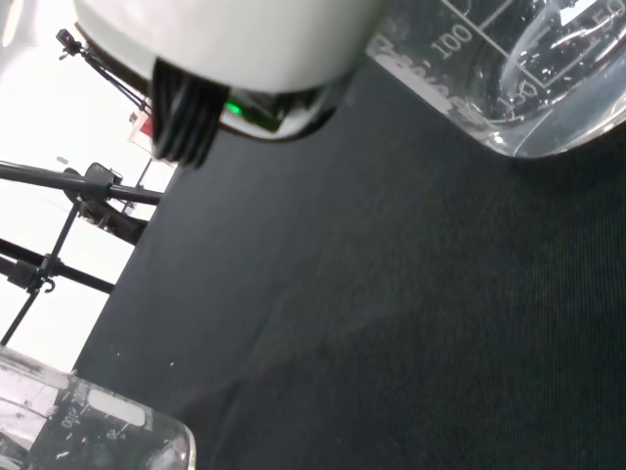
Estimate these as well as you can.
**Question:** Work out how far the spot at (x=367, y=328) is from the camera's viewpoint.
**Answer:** Depth: 158 millimeters.

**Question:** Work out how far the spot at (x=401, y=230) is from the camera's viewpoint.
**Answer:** Depth: 170 millimeters.

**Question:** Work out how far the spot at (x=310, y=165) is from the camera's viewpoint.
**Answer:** Depth: 280 millimeters.

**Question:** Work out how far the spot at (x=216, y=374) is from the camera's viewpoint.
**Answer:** Depth: 237 millimeters.

